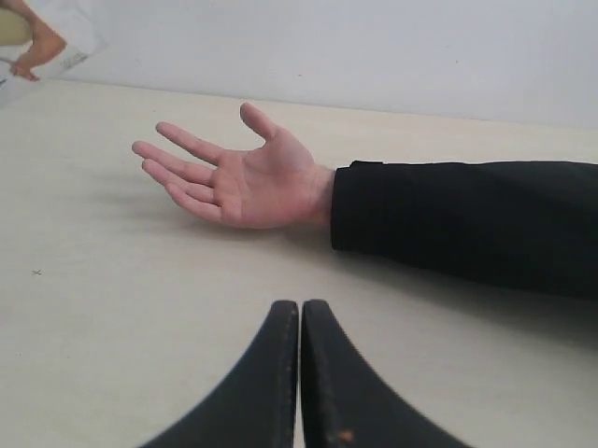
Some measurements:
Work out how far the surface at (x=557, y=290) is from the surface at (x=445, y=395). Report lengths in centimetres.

about 11.4 cm

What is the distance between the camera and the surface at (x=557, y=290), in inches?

about 13.6 in

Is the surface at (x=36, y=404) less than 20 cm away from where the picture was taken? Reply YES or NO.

NO

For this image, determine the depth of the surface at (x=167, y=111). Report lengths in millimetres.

about 668 mm

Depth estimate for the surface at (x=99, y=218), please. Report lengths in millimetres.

about 482 mm

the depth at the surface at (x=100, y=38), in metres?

about 0.691 m

